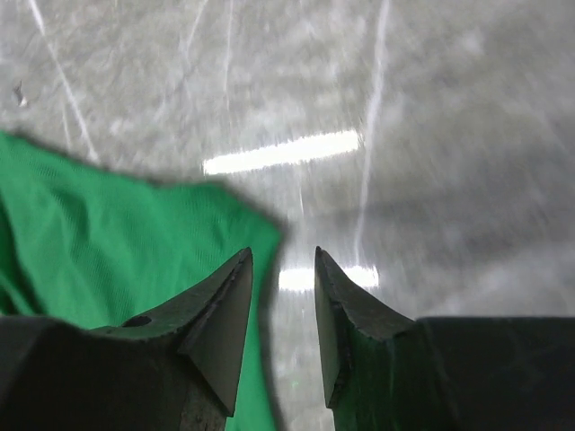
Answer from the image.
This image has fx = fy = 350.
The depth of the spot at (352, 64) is 16cm.
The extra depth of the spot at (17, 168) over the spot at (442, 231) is 9cm.
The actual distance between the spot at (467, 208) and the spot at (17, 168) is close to 29cm.
